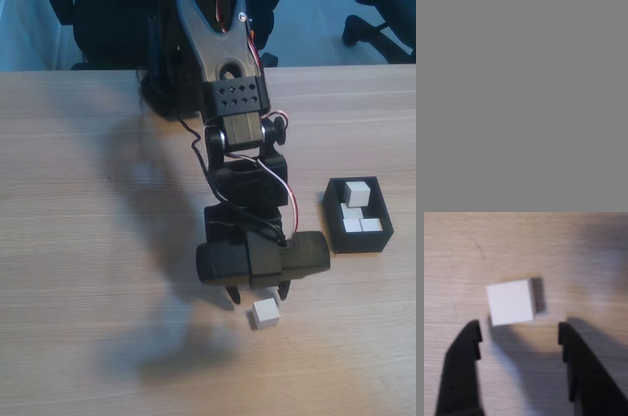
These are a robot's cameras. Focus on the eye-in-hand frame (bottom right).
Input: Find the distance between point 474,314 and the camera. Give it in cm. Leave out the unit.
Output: 14.4
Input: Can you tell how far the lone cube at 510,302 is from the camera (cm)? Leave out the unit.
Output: 11.9
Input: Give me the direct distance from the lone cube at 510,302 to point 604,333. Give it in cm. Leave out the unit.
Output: 8.9
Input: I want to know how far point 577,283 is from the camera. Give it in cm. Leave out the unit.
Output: 13.1
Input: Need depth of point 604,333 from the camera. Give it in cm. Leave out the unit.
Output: 13.0
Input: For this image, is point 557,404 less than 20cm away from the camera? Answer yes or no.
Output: Yes.
